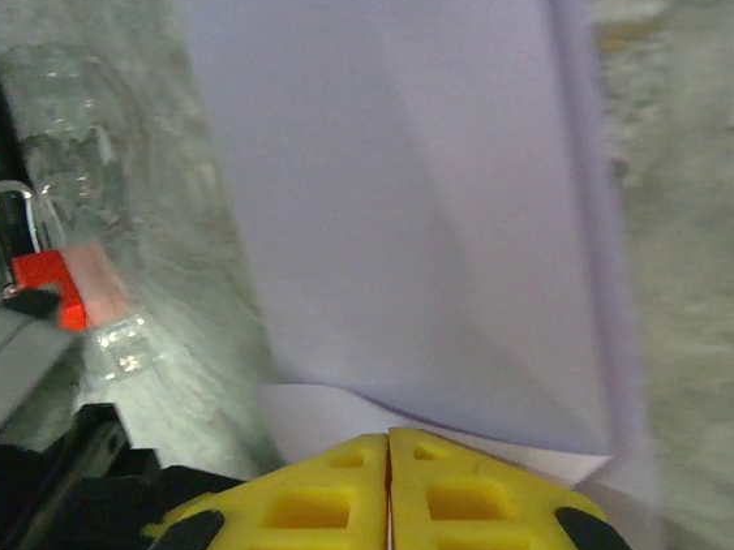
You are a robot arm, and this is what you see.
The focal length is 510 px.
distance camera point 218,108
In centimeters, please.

13 cm

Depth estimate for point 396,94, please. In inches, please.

3 in

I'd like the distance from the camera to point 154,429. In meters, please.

0.31 m

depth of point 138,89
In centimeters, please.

17 cm

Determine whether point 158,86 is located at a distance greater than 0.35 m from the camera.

No

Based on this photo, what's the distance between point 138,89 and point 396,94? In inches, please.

5 in

